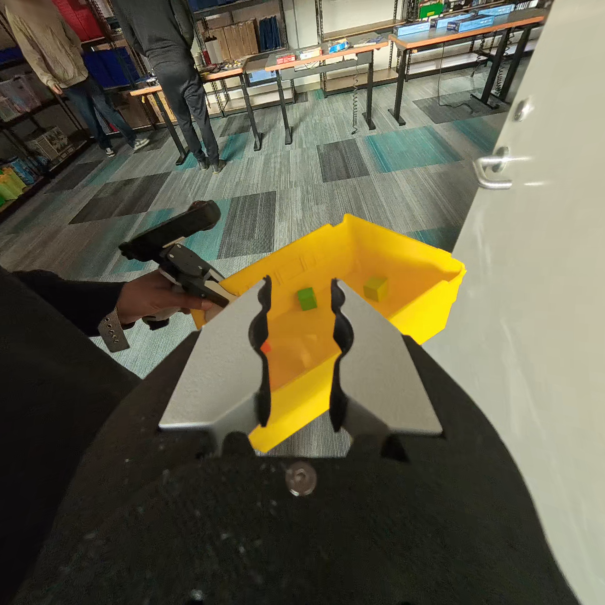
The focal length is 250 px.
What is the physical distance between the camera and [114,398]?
0.909ft

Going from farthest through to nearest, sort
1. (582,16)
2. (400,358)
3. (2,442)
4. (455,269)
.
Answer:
1. (582,16)
2. (455,269)
3. (2,442)
4. (400,358)

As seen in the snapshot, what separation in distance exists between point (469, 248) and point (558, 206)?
0.360 metres

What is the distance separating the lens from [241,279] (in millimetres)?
379

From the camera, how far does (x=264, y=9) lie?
375.7 cm

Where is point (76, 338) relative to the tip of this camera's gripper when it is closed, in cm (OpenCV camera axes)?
(-24.2, 5.3, 11.9)

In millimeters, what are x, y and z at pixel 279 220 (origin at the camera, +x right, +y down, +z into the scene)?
(-200, -706, 2193)

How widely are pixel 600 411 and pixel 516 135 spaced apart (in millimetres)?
557

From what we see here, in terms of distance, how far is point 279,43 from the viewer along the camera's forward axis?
373.0 cm

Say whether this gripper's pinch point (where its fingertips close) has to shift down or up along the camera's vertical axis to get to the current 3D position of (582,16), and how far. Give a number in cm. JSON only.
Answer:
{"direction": "up", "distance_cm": 42.7}

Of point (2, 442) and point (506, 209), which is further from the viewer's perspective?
point (506, 209)

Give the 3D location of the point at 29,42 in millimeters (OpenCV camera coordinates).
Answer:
(-2852, -2717, 2651)

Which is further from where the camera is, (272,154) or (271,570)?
(272,154)

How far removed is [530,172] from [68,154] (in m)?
5.767

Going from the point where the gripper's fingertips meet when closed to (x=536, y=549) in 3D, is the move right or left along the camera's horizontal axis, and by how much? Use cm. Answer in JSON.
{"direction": "right", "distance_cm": 4.1}

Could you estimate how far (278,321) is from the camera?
41.4 centimetres

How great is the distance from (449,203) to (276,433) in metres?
2.277

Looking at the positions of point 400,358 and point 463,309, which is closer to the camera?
point 400,358

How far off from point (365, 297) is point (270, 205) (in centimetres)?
220.0

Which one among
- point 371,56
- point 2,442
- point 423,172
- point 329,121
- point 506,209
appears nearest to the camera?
point 2,442

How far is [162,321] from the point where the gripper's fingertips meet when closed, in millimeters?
335

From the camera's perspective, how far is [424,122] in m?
2.987

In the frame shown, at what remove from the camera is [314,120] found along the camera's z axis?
3587mm

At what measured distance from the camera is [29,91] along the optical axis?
3430 millimetres

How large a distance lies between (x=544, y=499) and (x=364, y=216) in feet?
6.377

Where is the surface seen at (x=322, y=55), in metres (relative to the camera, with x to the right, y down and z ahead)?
(0.194, -2.386, 2.456)

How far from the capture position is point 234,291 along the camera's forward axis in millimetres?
381
